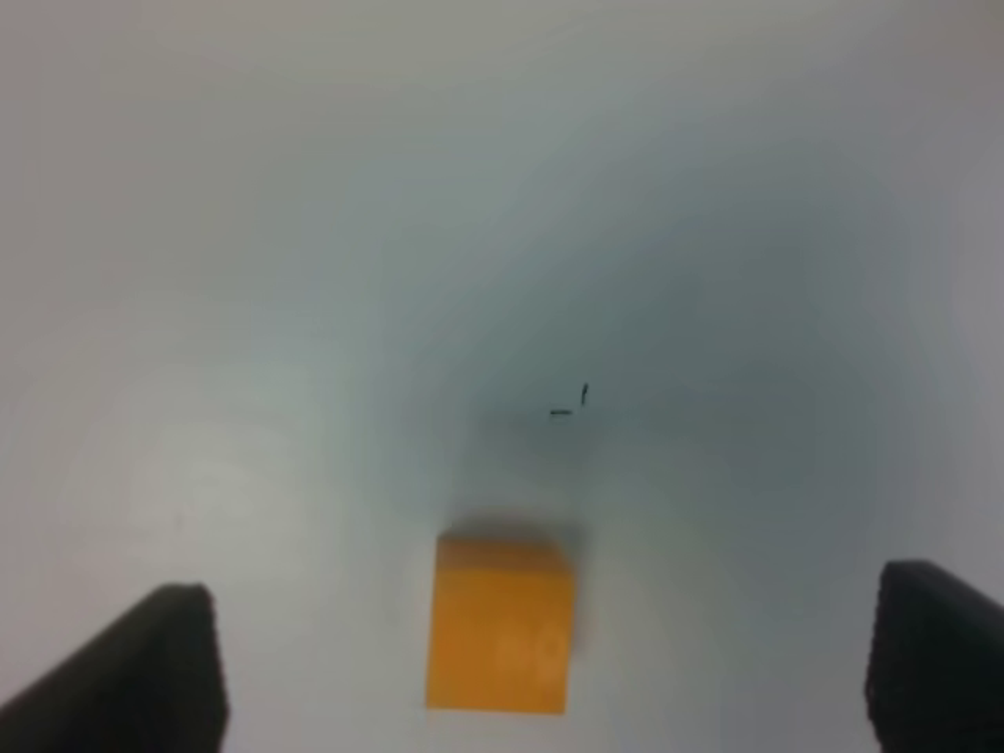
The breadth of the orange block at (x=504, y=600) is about 40 mm.
